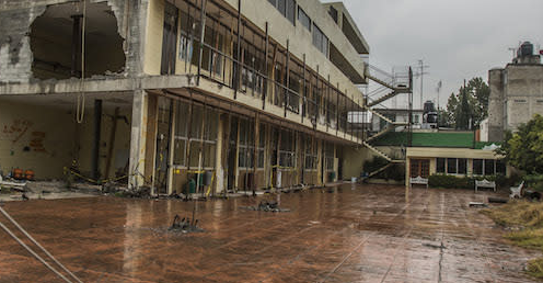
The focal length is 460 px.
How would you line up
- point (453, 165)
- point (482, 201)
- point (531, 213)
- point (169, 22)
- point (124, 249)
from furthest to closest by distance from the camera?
point (453, 165) > point (482, 201) > point (169, 22) > point (531, 213) > point (124, 249)

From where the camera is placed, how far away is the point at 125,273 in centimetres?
415

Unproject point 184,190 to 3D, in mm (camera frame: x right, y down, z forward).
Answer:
(-2634, 1431, 13595)

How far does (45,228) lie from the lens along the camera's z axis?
632 cm

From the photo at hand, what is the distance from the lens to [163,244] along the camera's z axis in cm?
576

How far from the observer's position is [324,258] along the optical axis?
5574 mm

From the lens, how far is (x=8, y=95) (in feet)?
46.5

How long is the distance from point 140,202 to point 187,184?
2443mm

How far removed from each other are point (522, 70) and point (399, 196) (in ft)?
75.3

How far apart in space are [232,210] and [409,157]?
83.0 feet

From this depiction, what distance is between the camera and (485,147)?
33.3 meters

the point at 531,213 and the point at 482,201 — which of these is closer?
the point at 531,213

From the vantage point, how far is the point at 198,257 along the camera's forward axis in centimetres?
512

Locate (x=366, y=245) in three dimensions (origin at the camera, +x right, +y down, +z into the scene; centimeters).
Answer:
(132, 146, 677)

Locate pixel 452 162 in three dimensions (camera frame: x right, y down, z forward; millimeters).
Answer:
(12536, 1420, 33421)

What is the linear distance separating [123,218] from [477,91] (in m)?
59.7

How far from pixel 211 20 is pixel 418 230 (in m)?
9.40

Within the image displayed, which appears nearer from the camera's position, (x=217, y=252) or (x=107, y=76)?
(x=217, y=252)

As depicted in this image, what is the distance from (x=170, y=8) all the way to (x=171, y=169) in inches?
190

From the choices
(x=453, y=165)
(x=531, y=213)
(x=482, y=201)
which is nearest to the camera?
(x=531, y=213)

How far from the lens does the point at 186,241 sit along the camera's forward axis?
6.04 meters

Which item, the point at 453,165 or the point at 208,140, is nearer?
the point at 208,140

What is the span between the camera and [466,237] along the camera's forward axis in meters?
8.18
